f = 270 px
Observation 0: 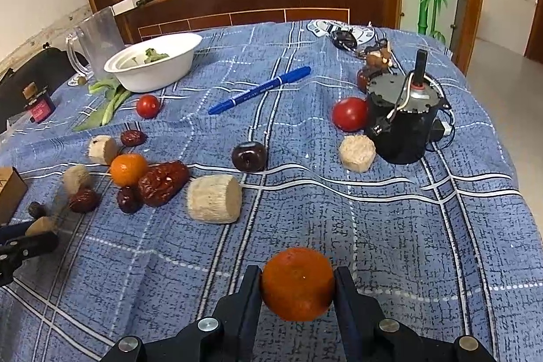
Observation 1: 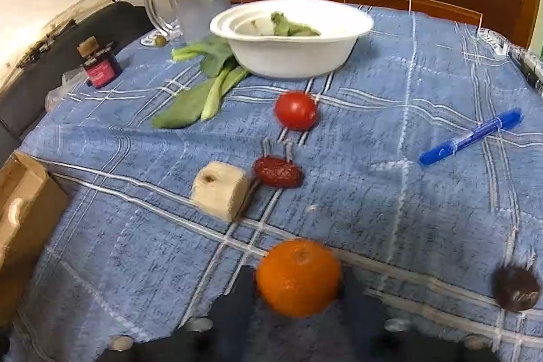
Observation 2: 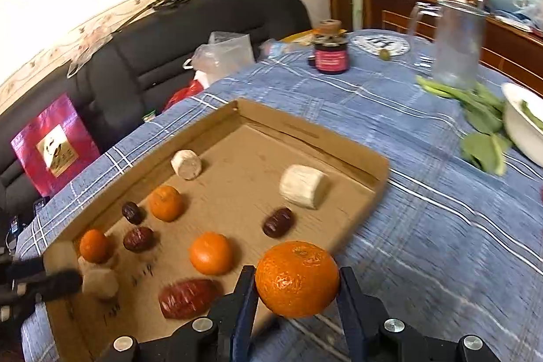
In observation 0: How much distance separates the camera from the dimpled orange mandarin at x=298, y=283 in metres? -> around 0.103 m
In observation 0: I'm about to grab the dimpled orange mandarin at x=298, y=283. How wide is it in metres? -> around 0.030 m
